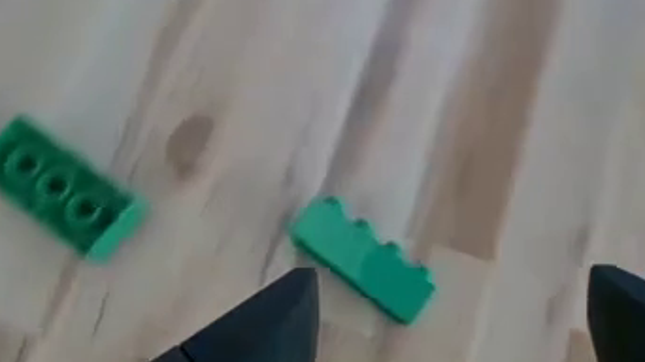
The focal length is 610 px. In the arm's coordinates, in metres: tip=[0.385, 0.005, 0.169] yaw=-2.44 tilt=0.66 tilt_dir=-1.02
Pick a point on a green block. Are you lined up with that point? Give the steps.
Green block: pixel (364, 261)
Where the gripper would land if lowered straight down: (380, 339)
Offset right in the picture ~ -0.009 m
Offset up in the picture ~ 0.031 m
Picture right, in the arm's axes = (cos(yaw), sin(yaw)) = (cos(-2.44), sin(-2.44)) = (-0.764, -0.645)
Picture up, in the arm's axes = (-sin(yaw), cos(yaw)) = (0.645, -0.764)
Move = offset right * picture right + offset up * picture up = -0.009 * (-0.764, -0.645) + 0.031 * (0.645, -0.764) = (0.027, -0.018) m
Target = tip + move = (0.385, 0.005) + (0.027, -0.018) = (0.412, -0.013) m
Distance to move = sqrt(0.027**2 + (-0.018)**2) = 0.032 m
Lined up (within 0.02 m)? 0.032 >= 0.02, so no
